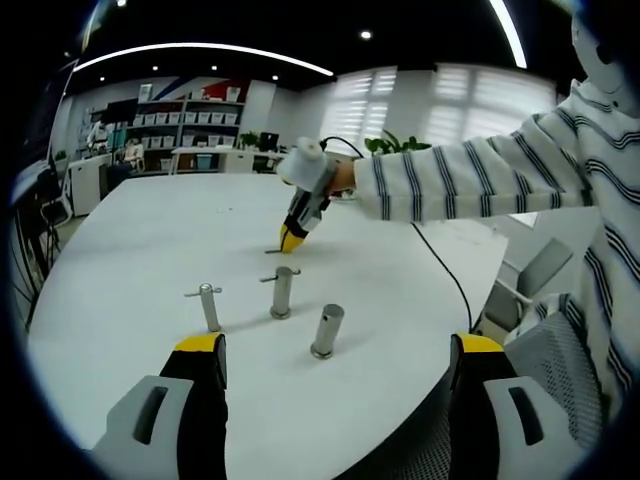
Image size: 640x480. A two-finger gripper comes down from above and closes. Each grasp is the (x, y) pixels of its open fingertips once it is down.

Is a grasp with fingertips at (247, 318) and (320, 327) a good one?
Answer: No

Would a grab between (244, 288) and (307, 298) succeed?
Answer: Yes

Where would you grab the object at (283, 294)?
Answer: [[272, 283], [292, 301]]

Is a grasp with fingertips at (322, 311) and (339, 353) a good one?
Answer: Yes

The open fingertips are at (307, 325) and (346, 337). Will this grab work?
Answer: Yes

